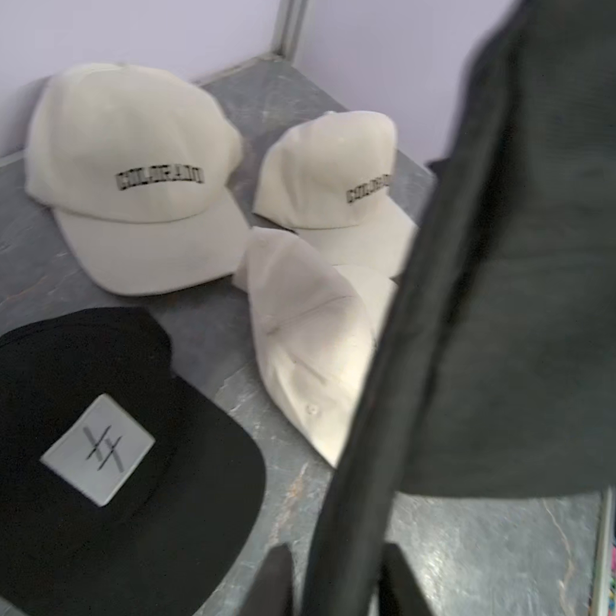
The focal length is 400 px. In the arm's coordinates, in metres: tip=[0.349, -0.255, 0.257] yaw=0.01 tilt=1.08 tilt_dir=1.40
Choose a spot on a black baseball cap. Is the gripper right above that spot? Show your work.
Black baseball cap: pixel (112, 572)
Going straight down, the gripper lands at: (324, 567)
Offset right in the image ≈ -0.070 m
Offset up in the image ≈ 0.016 m
Image right, in the arm's axes = (cos(yaw), sin(yaw)) = (cos(0.01), sin(0.01)) = (1.000, 0.010)
Image up, in the arm's axes = (-sin(yaw), cos(yaw)) = (-0.010, 1.000)
Move = offset right · image right + offset up · image up = -0.070 · (1.000, 0.010) + 0.016 · (-0.010, 1.000) = (-0.070, 0.015) m
Target = tip + move = (0.349, -0.255) + (-0.070, 0.015) = (0.279, -0.240) m
Length of the move = √((-0.070)² + 0.015²) = 0.072 m
Lined up (within 0.02 m)? 0.072 ≥ 0.02, so no
